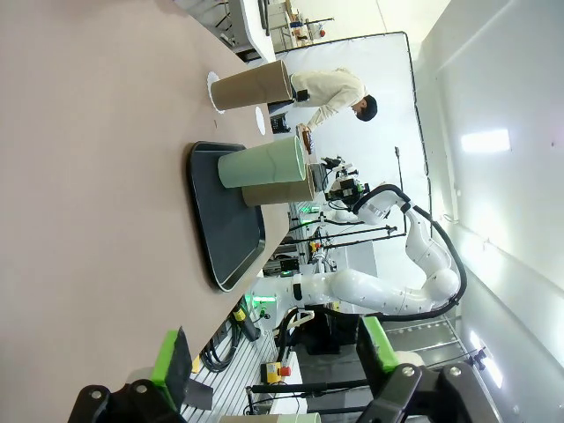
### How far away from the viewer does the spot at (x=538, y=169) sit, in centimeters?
About 216.3 cm.

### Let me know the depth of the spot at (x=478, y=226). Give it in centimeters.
About 334.1 cm.

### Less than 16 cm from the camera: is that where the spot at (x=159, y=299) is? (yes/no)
No.

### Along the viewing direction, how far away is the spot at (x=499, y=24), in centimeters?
About 216.6 cm.

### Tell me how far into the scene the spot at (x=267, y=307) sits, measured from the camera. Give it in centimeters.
About 103.9 cm.

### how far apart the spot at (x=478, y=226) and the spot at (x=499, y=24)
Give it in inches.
About 92.3 in.

